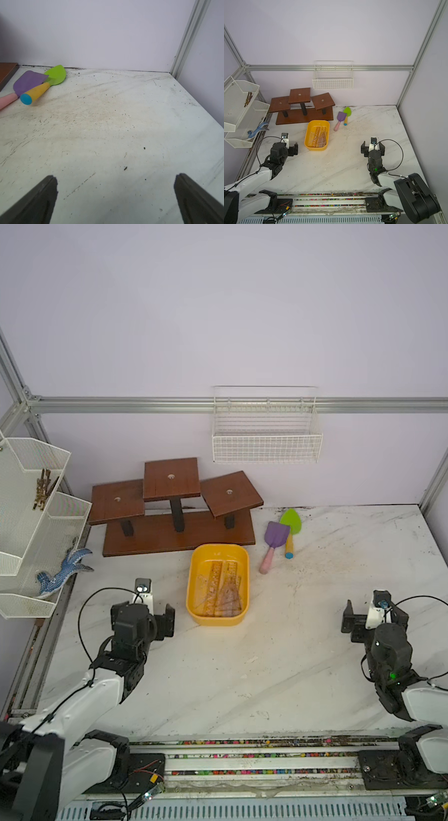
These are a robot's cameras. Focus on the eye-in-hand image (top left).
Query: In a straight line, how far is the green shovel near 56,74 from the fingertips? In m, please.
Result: 0.411m.
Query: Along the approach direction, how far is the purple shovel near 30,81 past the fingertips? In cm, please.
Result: That'd be 29.4cm.
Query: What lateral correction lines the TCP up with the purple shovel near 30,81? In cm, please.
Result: Probably 24.5cm to the left.
